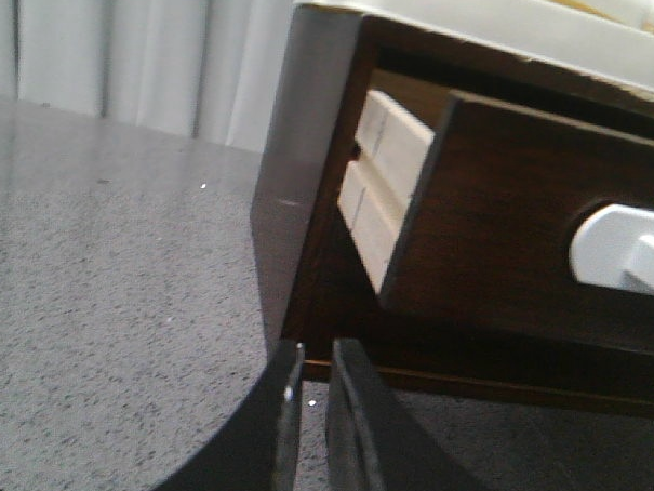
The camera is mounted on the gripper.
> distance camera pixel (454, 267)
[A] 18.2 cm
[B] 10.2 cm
A
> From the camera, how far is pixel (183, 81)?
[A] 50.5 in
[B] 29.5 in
B
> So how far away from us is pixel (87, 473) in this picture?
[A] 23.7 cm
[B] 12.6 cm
A
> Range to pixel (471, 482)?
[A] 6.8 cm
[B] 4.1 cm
A
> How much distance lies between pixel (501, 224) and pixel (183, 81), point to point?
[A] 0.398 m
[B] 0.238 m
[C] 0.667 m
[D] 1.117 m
C
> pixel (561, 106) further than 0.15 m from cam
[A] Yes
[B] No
A
